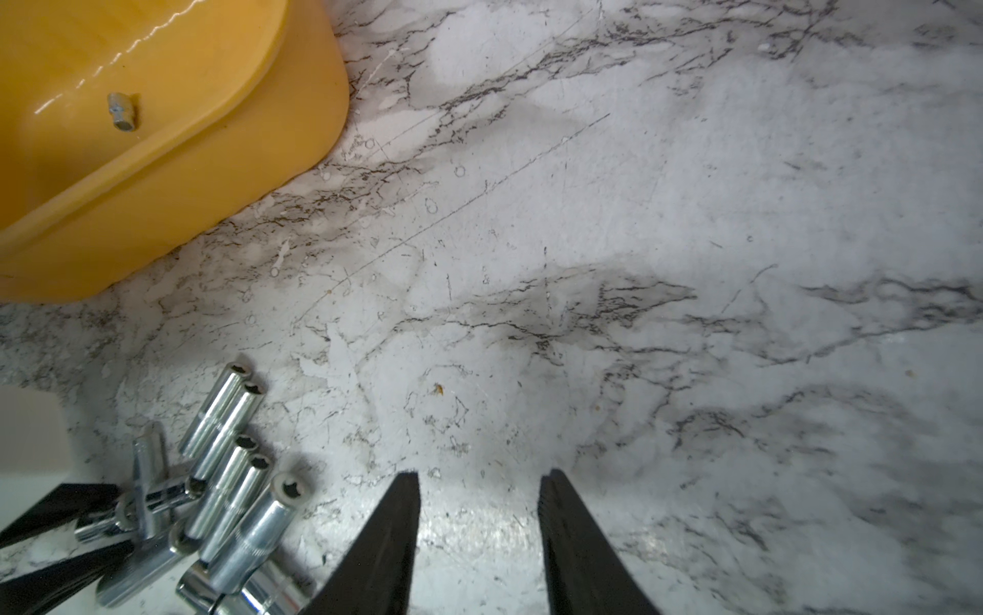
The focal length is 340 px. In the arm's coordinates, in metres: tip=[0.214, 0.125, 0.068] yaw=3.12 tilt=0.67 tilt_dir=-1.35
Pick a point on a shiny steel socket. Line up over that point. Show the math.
Shiny steel socket: pixel (243, 552)
Going straight down, the gripper lands at: (507, 447)
Error right in the image ≈ -0.119 m
Error up in the image ≈ -0.046 m
Image right, in the arm's axes = (cos(yaw), sin(yaw)) = (cos(3.12), sin(3.12)) = (-1.000, 0.022)
Image up, in the arm's axes = (-sin(yaw), cos(yaw)) = (-0.022, -1.000)
Move = error right × image right + error up × image up = -0.119 × (-1.000, 0.022) + (-0.046) × (-0.022, -1.000) = (0.120, 0.043) m
Target = tip + move = (0.214, 0.125) + (0.120, 0.043) = (0.334, 0.168) m
Distance to move = √(0.120² + 0.043²) = 0.127 m
Lined up already (within 0.02 m)? 0.127 ≥ 0.02, so no
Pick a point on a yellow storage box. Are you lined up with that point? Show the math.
Yellow storage box: pixel (199, 82)
Going straight down, the gripper lands at: (507, 447)
Error right in the image ≈ -0.188 m
Error up in the image ≈ 0.191 m
Image right, in the arm's axes = (cos(yaw), sin(yaw)) = (cos(3.12), sin(3.12)) = (-1.000, 0.022)
Image up, in the arm's axes = (-sin(yaw), cos(yaw)) = (-0.022, -1.000)
Move = error right × image right + error up × image up = -0.188 × (-1.000, 0.022) + 0.191 × (-0.022, -1.000) = (0.184, -0.195) m
Target = tip + move = (0.214, 0.125) + (0.184, -0.195) = (0.398, -0.070) m
Distance to move = √(0.184² + (-0.195)²) = 0.268 m
Lined up (within 0.02 m)? 0.268 ≥ 0.02, so no
